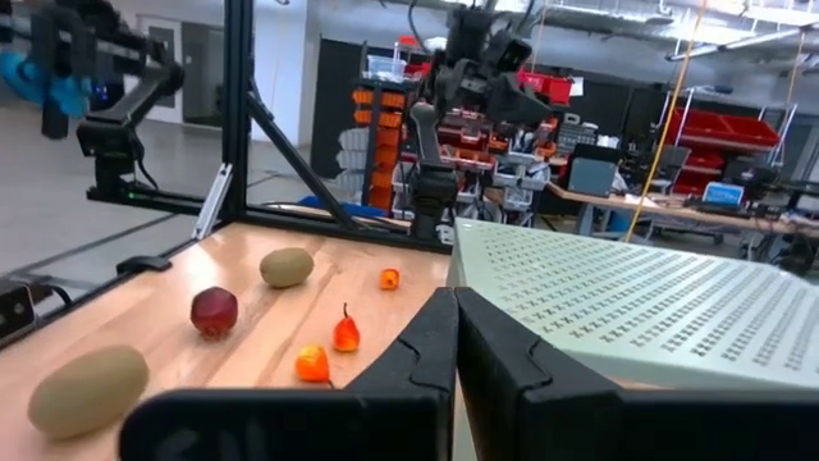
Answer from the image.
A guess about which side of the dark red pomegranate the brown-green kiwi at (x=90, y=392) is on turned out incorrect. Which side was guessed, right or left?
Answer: right
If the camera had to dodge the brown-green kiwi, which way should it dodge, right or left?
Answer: right
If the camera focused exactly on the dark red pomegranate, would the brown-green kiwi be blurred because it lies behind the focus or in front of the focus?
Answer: in front of the focus
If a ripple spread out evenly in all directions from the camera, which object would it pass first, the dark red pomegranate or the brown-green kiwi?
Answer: the brown-green kiwi
